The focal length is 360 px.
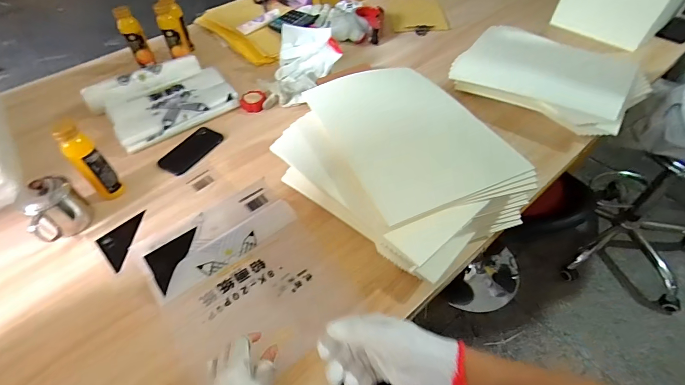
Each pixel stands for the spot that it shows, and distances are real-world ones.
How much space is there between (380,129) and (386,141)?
2.8 cm

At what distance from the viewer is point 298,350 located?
1.727 ft

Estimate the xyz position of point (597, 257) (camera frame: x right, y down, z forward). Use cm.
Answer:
(97.9, 24.8, 136.9)

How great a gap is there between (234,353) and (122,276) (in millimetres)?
307

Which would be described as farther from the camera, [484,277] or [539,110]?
[484,277]

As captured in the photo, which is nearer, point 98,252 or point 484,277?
point 98,252

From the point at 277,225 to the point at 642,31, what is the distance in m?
1.002

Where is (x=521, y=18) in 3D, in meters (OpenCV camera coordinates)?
(0.628, -0.610, 1.253)

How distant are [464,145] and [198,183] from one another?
54.1 cm

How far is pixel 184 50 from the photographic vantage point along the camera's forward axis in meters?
0.978

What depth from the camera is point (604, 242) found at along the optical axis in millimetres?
1396

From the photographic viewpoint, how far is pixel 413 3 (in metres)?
1.160

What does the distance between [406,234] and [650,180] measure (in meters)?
1.134

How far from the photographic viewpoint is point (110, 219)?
701 millimetres

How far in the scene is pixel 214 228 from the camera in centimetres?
67.9

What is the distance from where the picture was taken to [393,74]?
0.732 meters

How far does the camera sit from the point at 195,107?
2.807 feet

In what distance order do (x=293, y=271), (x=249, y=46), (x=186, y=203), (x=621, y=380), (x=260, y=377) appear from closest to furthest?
(x=260, y=377) < (x=293, y=271) < (x=186, y=203) < (x=249, y=46) < (x=621, y=380)

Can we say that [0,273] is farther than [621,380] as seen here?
No

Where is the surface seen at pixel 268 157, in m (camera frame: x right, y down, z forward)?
(-0.163, -0.076, 0.788)

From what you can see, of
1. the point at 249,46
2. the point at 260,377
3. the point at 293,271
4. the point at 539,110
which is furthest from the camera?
the point at 249,46

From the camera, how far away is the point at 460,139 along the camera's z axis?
0.677m

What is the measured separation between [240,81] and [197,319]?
0.655 m
